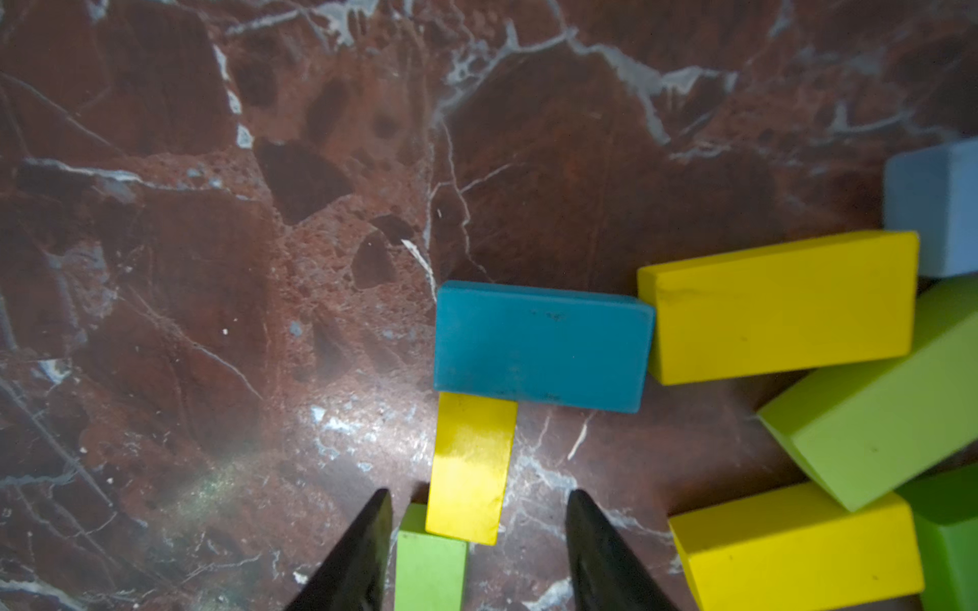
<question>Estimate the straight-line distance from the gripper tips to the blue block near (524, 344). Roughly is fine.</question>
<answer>4 centimeters</answer>
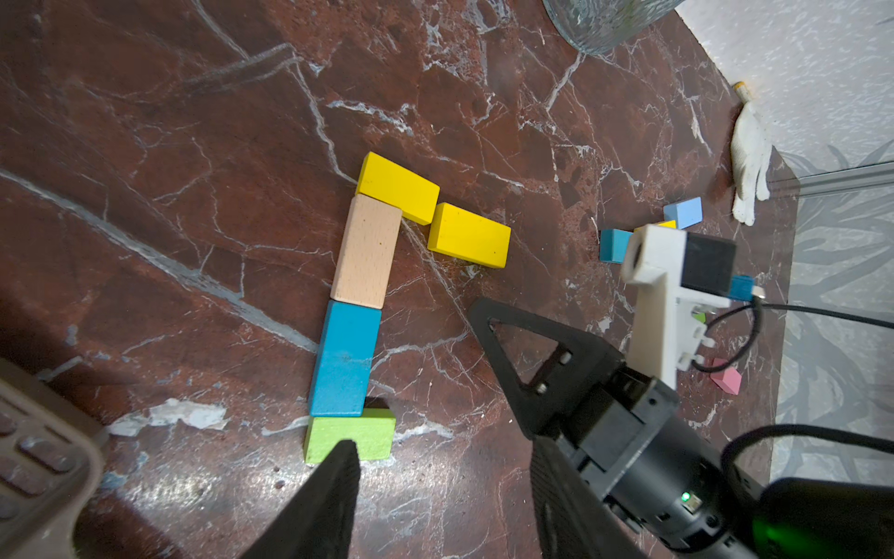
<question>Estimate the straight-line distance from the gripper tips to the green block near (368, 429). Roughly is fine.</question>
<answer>11 centimeters</answer>
